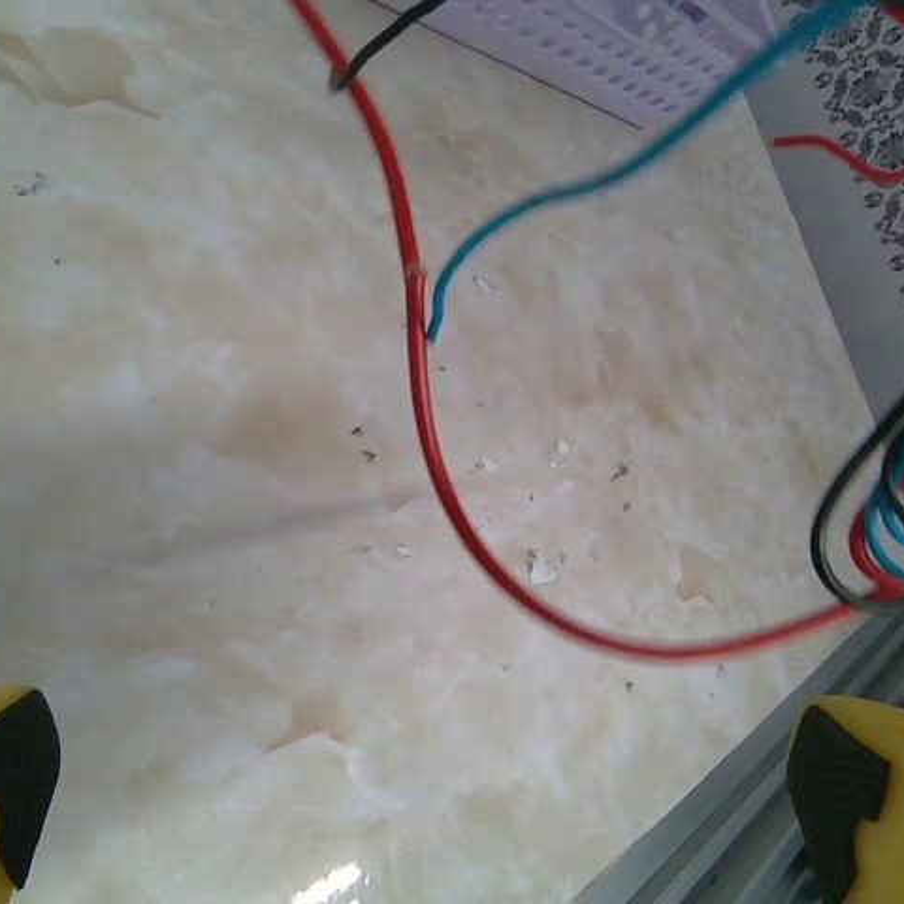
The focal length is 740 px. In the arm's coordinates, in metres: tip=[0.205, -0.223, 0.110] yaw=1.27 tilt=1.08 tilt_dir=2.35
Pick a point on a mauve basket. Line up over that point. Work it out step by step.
Mauve basket: at (635, 57)
Spot straight below the gripper: (122, 756)
Error right in the image ≈ 0.183 m
Error up in the image ≈ 0.338 m
Image right, in the arm's axes = (cos(yaw), sin(yaw)) = (cos(1.27), sin(1.27)) = (0.296, 0.955)
Image up, in the arm's axes = (-sin(yaw), cos(yaw)) = (-0.955, 0.296)
Move = error right · image right + error up · image up = 0.183 · (0.296, 0.955) + 0.338 · (-0.955, 0.296) = (-0.269, 0.275) m
Goal = tip + move = (0.205, -0.223) + (-0.269, 0.275) = (-0.064, 0.052) m
Length of the move = √((-0.269)² + 0.275²) = 0.385 m
Lined up to begin with (within 0.02 m)? 0.385 ≥ 0.02, so no
